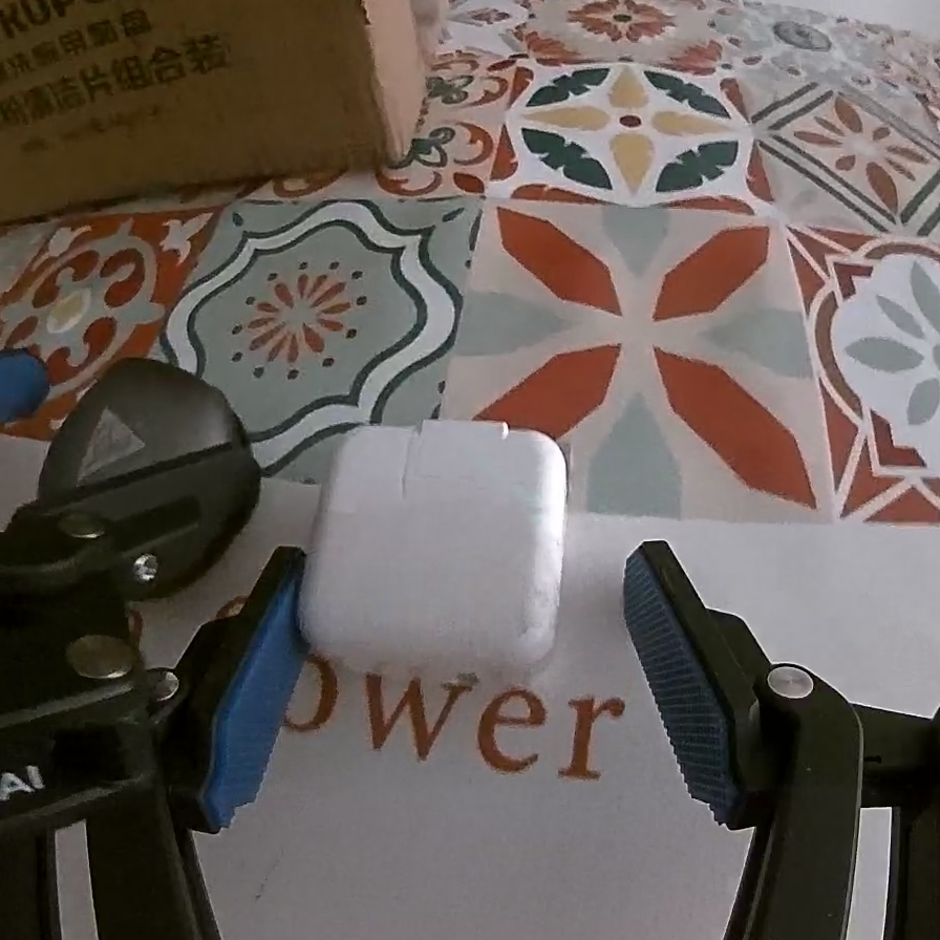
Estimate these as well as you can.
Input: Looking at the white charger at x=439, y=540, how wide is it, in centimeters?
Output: around 4.3 centimeters
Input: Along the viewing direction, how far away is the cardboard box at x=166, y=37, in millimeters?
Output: around 160 millimeters
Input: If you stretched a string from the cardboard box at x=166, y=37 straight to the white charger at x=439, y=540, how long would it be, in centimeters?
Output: around 16.7 centimeters
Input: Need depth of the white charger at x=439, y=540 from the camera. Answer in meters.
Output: around 0.104 meters
